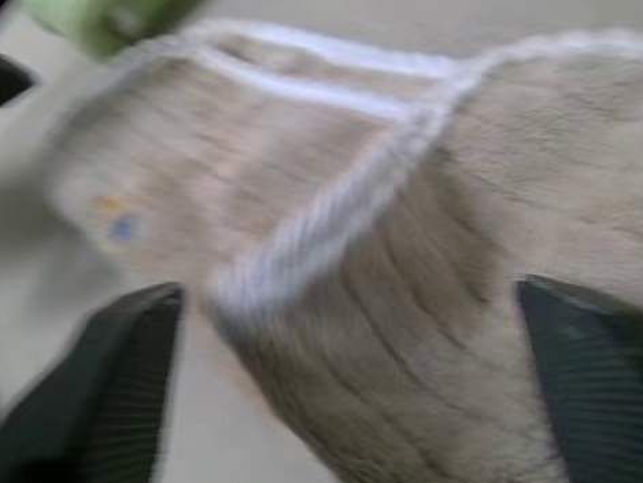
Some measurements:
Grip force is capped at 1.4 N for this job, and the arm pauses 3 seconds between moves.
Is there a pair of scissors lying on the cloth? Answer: No, there aren't any scissors.
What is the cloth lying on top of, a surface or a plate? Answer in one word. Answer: Surface
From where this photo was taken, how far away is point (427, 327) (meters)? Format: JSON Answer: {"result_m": 0.118}
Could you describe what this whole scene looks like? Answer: A beige, ribbed cloth with a thick white edge lies folded over on a pale surface, with small orange and blue marks near one end. Dark, ridged gripper fingers reach in from the left and right, and part of something green shows at the top left. The picture is quite blurry.
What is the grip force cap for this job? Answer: 1.4 N
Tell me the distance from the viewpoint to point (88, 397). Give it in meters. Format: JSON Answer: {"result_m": 0.060}
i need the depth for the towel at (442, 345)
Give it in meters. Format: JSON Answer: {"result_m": 0.115}
